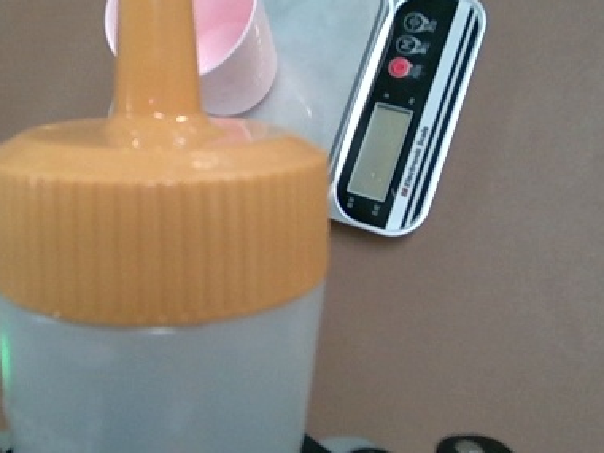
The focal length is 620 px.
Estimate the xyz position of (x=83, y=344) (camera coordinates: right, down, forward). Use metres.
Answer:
(-0.026, 0.014, 0.072)

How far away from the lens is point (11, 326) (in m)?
0.08

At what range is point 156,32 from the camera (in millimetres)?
88

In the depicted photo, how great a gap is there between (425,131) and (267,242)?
0.930 ft

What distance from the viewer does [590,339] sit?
1.103 feet

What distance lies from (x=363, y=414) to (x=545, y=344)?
102 millimetres

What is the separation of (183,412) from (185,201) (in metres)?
0.03

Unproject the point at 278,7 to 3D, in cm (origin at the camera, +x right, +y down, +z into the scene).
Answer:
(-1.4, -13.1, 35.9)

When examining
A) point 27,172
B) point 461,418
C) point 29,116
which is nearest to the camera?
point 27,172

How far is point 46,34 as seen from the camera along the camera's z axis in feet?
1.41

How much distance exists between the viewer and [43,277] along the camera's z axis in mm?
70

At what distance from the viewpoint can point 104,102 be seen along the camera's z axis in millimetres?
411

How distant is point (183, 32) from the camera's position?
0.09 m

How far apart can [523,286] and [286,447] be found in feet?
0.87

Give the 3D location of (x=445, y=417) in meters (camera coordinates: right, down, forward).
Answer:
(0.074, 0.100, 0.342)

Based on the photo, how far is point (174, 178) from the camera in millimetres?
69

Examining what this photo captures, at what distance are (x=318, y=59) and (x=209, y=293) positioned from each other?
0.972 feet

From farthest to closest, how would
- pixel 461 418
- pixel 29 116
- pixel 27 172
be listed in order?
pixel 29 116 > pixel 461 418 > pixel 27 172

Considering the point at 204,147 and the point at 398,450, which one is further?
the point at 398,450

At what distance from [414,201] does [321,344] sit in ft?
0.32

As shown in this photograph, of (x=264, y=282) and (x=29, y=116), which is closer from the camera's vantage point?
(x=264, y=282)

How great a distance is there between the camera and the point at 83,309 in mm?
69
